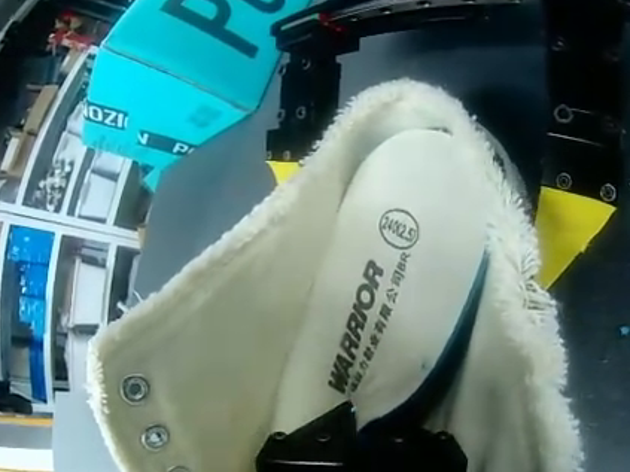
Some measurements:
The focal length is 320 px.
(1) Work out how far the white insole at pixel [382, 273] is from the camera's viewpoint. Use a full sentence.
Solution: From where the picture was taken, the white insole at pixel [382, 273] is about 3.8 inches away.
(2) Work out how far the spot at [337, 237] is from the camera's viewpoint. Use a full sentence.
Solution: From where the picture was taken, the spot at [337, 237] is about 4.2 inches away.
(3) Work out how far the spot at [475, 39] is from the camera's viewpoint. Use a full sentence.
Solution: From where the picture was taken, the spot at [475, 39] is about 4.9 inches away.
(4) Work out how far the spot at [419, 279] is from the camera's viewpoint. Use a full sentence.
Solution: From where the picture was taken, the spot at [419, 279] is about 3.5 inches away.
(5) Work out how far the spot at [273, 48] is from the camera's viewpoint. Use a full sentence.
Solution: From where the picture was taken, the spot at [273, 48] is about 10.5 inches away.
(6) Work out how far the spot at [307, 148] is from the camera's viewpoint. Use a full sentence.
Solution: From where the picture was taken, the spot at [307, 148] is about 4.3 inches away.
